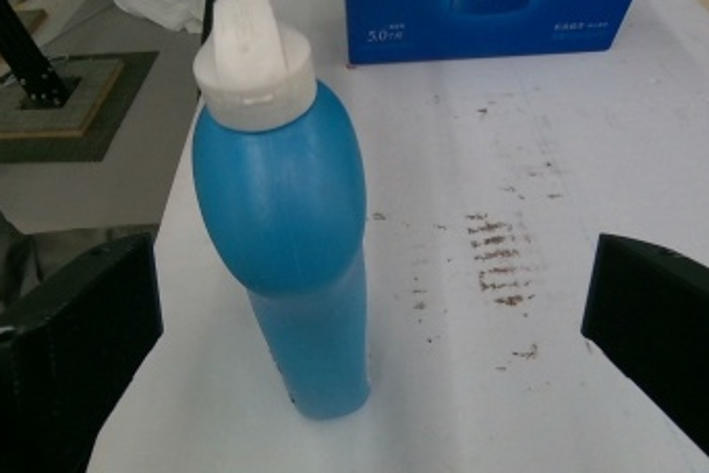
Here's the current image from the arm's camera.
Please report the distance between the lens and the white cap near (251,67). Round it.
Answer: I'd estimate 11 cm.
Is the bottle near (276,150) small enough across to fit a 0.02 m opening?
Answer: No.
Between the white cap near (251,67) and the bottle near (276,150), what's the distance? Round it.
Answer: approx 2 cm
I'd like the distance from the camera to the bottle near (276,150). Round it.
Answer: It's 12 cm away.
